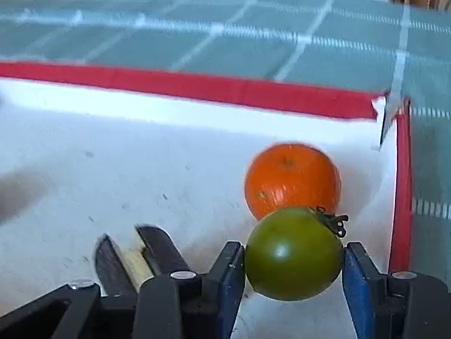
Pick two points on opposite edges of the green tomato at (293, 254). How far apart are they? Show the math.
True size ≈ 2.7 cm
Edges: (293, 207), (293, 300)
Apparent size = 300 - 207 = 93 px
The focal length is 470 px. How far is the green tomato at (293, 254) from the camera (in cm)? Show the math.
Depth = focal length × true size / apparent size = 470 × 2.7 / 93 = 13.6 cm
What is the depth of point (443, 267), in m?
0.198
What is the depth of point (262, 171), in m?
0.204
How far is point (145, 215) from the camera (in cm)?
21.8
